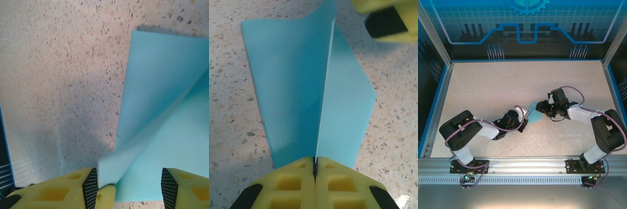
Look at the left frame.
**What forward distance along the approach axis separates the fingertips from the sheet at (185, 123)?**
Roughly 4.2cm

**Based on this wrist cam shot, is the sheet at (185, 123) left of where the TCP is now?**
Nope

